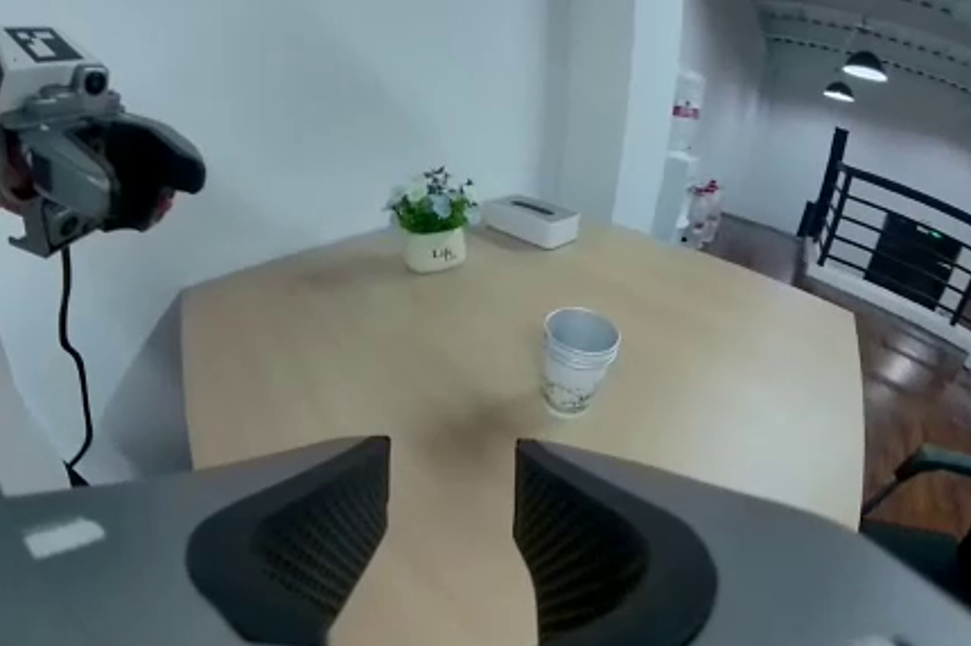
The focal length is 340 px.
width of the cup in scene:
6.7 cm.
